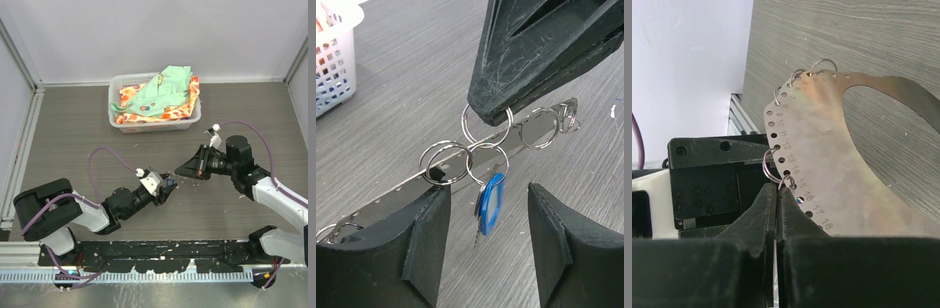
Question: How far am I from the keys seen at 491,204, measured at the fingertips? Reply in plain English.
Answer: Distance from the fingertips to the keys seen at 491,204: 29 mm.

